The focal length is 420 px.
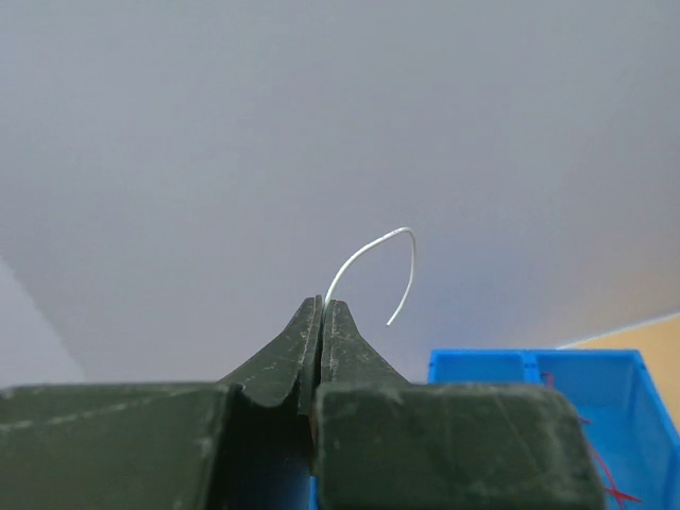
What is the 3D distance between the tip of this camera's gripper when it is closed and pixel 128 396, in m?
0.117

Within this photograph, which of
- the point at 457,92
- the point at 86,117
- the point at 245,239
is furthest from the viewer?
the point at 245,239

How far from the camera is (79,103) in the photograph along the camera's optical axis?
1.620 ft

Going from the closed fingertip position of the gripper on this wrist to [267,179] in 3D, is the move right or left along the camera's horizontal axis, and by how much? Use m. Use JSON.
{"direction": "left", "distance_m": 0.098}

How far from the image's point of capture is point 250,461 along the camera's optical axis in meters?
0.047

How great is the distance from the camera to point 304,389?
7.6 cm

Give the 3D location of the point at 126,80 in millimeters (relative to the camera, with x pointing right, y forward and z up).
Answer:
(-257, 489, 215)

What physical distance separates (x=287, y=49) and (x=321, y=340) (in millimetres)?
485

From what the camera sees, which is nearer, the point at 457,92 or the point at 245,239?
the point at 457,92

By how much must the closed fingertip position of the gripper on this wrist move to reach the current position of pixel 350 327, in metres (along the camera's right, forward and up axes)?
(0.008, -0.037, -0.002)

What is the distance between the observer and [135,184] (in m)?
0.546

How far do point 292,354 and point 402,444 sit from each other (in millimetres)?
64

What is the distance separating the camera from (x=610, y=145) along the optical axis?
62.6 centimetres

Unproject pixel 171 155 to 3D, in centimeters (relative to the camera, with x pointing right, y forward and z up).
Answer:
(-22.2, 53.6, 13.7)

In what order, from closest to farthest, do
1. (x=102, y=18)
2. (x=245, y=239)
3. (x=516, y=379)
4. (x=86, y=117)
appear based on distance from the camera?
(x=102, y=18), (x=86, y=117), (x=245, y=239), (x=516, y=379)

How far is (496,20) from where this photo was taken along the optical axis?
521 millimetres

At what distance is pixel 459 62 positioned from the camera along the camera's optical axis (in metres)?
0.538

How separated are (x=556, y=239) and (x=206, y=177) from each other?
1.836 ft

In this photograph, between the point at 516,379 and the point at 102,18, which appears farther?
the point at 516,379

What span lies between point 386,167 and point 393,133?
0.156ft

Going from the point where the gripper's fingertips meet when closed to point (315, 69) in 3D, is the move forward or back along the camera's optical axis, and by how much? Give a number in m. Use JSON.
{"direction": "forward", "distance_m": 0.365}

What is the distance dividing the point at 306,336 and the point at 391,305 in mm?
604

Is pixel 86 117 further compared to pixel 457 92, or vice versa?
pixel 457 92

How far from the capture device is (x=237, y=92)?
1.684 ft

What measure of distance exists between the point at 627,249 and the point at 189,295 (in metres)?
0.740

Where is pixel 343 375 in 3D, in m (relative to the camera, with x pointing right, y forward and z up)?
(0.000, 0.080, -0.022)

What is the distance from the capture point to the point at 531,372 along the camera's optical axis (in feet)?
2.010
